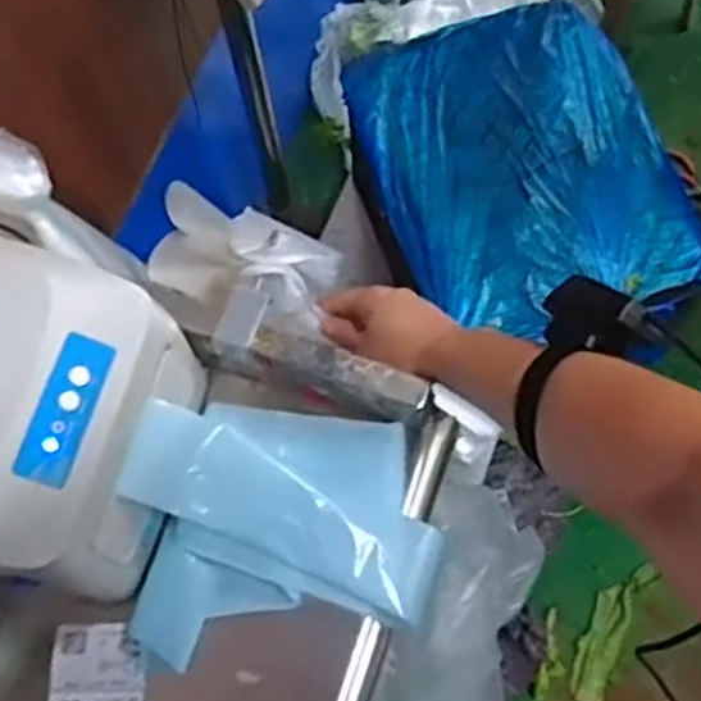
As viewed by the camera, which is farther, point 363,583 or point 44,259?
point 363,583

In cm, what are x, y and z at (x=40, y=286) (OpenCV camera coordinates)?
(-17.1, -3.6, 50.6)

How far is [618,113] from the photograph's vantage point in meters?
1.095

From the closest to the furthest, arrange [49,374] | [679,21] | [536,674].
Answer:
[49,374]
[536,674]
[679,21]

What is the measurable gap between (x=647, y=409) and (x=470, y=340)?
6.54 inches

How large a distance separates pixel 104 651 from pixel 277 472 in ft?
0.524

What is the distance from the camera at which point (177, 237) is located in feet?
2.710

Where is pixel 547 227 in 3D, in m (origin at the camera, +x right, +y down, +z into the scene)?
(0.233, -0.145, 1.042)

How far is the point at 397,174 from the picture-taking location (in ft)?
3.620

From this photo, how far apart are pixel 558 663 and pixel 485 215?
641 mm

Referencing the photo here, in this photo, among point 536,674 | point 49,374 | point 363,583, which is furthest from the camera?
point 536,674

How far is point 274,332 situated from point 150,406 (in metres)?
0.093

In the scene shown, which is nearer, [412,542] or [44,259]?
[44,259]

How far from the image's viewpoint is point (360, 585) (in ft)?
1.880

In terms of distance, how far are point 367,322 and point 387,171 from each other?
52.0 centimetres

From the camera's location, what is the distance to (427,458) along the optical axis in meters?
0.617

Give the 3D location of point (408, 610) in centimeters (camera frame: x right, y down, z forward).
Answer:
(3.7, 16.1, 56.6)

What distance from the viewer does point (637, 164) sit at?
1.078 metres

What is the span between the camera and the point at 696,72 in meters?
1.585

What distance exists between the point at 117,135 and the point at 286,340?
1.815 ft

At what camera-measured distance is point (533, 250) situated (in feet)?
3.400

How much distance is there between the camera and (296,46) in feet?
5.362

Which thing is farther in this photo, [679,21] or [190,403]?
[679,21]
